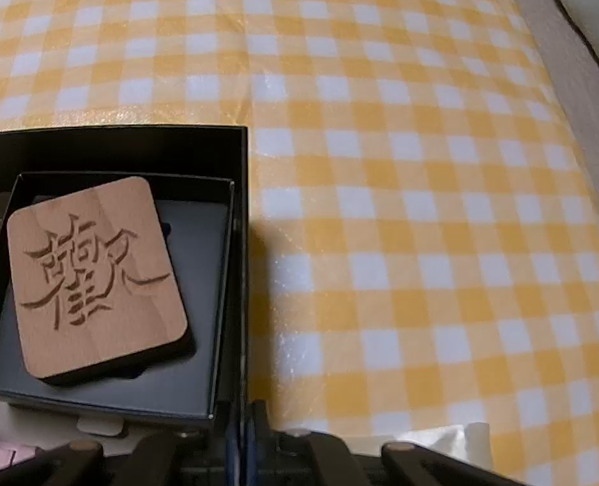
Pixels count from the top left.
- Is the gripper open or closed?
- It looks closed.
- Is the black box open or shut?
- The black box is open.
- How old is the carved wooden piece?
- Can't tell from the photo.
- Depth estimate for pixel <424, 395>, please.
- Around 20.9 centimeters.
